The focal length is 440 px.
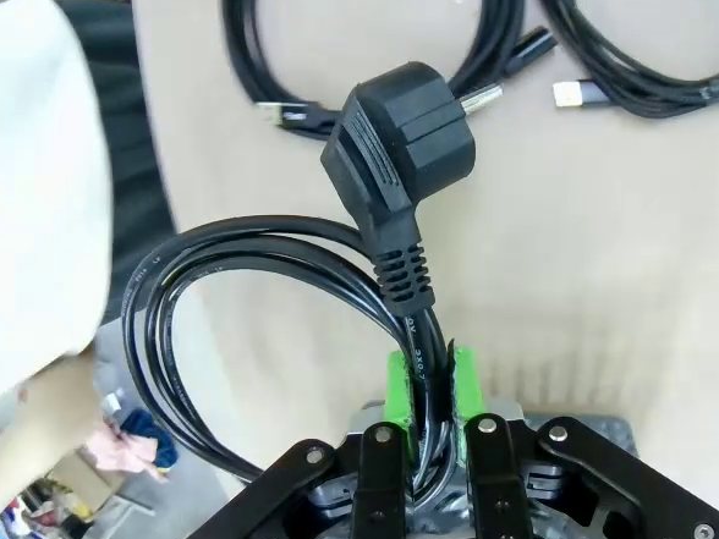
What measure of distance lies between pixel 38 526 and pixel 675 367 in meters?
2.905

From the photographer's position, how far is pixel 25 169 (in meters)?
0.222

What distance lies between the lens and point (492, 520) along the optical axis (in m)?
0.073

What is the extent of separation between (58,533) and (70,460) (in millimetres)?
615

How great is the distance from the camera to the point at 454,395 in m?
0.128

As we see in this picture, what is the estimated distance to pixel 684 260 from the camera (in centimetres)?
20.4

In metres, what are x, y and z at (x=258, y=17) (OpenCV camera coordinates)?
(-0.059, -0.146, 0.225)

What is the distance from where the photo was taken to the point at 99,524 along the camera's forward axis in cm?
276.0

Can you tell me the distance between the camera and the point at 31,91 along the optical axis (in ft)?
0.708

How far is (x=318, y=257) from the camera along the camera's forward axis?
0.152m

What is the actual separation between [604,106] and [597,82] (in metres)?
0.017

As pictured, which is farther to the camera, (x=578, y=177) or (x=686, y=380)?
(x=686, y=380)

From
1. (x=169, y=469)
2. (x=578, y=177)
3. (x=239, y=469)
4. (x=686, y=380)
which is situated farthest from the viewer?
(x=169, y=469)

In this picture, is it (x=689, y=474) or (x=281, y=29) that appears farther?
(x=689, y=474)

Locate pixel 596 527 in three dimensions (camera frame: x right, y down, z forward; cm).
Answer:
(5.6, 6.1, 8.2)

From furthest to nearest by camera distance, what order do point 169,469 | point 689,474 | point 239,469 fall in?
point 169,469 → point 689,474 → point 239,469

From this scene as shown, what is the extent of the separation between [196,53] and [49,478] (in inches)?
132.30

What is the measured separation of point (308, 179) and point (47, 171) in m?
0.178

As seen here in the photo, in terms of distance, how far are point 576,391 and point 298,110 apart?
24.1 centimetres

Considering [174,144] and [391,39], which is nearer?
[391,39]

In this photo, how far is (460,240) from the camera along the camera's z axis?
0.245 meters

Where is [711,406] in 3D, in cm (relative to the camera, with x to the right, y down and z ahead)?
(24.4, 9.4, 22.8)

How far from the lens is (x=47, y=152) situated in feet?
0.765
